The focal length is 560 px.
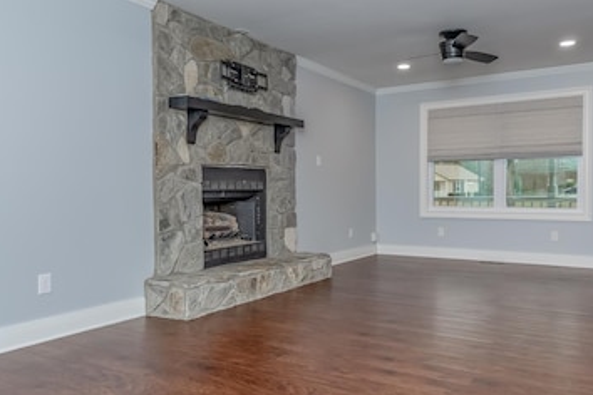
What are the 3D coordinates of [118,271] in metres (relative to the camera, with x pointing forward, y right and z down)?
(3.93, -1.24, 0.52)

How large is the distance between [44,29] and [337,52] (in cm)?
294

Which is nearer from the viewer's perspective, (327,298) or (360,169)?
(327,298)

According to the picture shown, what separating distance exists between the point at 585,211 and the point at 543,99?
53.4 inches

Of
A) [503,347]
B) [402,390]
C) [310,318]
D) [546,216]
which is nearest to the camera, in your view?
[402,390]

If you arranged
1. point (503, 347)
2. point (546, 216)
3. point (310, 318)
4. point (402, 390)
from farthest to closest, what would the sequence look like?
point (546, 216), point (310, 318), point (503, 347), point (402, 390)

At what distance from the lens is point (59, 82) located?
3.54m

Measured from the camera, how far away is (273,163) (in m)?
5.50

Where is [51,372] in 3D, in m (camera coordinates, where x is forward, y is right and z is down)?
(2.87, -1.24, 0.89)

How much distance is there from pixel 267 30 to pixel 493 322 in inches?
119

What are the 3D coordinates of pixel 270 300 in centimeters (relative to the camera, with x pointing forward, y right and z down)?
(452, -21, 83)

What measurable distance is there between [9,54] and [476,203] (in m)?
5.37

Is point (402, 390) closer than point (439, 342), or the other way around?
point (402, 390)

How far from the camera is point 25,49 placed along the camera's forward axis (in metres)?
3.35

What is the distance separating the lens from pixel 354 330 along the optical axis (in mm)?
3571

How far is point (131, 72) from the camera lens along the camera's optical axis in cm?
402

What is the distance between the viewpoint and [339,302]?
14.6ft

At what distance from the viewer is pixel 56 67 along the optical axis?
11.6ft

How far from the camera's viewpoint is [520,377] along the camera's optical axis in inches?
104

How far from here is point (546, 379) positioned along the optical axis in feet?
8.59

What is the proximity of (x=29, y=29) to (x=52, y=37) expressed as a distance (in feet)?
0.51

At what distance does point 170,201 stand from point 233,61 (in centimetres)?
144

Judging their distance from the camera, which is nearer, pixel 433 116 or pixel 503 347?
pixel 503 347
